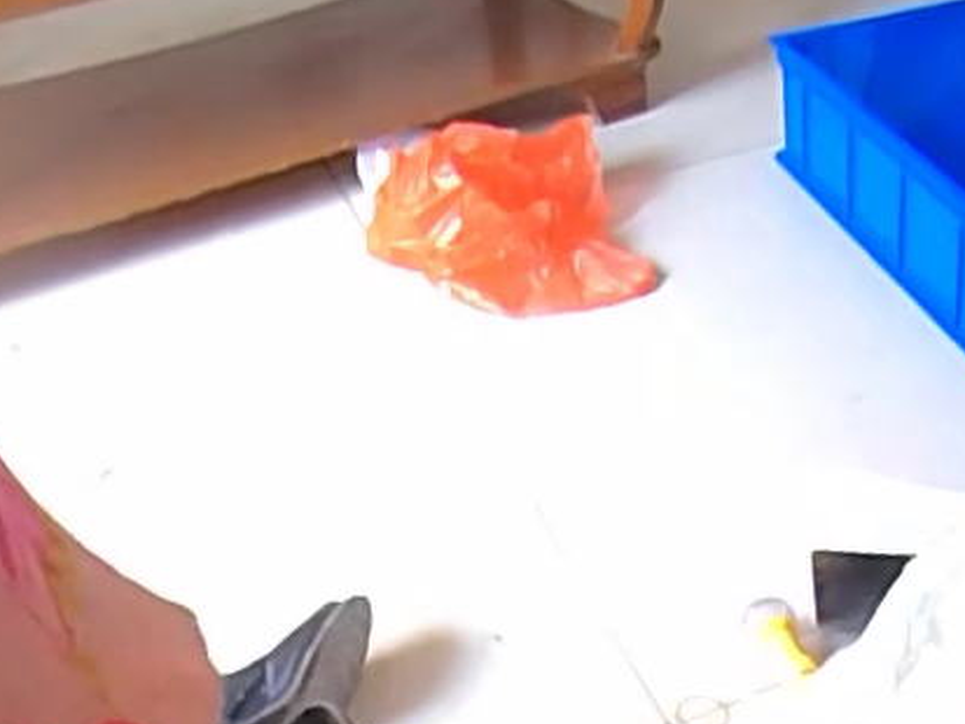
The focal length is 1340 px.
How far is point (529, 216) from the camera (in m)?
1.490
